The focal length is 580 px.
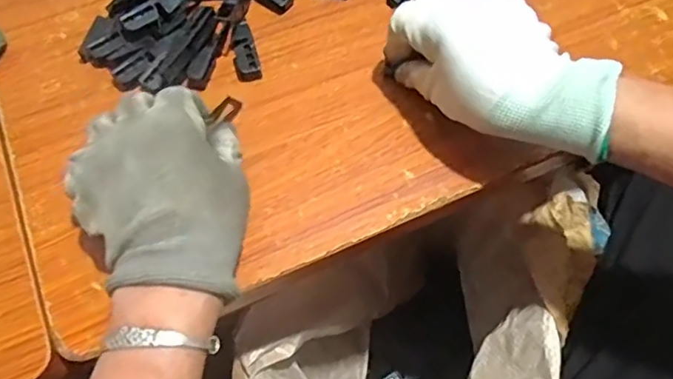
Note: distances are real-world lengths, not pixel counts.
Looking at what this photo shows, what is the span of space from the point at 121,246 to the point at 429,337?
54.0 cm

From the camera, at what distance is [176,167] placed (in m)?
0.317

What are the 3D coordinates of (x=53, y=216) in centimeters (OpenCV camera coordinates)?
(-18.2, 1.7, 38.1)

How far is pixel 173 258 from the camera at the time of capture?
0.302 m

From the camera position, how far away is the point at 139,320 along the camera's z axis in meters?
0.293

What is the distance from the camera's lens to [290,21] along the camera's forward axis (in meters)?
0.453

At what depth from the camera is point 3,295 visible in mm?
361

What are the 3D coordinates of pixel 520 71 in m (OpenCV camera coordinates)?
(0.108, -0.069, 0.337)

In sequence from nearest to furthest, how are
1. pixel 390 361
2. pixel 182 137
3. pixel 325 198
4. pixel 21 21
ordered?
pixel 182 137 → pixel 325 198 → pixel 21 21 → pixel 390 361

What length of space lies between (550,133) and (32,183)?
331 mm

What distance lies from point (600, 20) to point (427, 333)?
0.465 m

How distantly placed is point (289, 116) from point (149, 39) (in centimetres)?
12.2

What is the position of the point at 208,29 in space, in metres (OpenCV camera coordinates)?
(-0.093, -0.117, 0.426)

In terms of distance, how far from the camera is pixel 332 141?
0.408 metres

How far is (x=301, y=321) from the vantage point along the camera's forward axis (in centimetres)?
55.2

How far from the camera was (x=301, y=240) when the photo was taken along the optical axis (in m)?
0.376

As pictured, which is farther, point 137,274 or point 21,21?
point 21,21

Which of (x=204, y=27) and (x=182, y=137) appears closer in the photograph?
(x=182, y=137)

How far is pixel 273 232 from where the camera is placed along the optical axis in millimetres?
379

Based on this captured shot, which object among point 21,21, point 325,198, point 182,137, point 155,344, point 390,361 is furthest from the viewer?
point 390,361

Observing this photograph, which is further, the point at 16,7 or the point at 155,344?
the point at 16,7

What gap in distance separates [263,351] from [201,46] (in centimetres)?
25.6

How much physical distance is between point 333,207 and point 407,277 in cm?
39.5
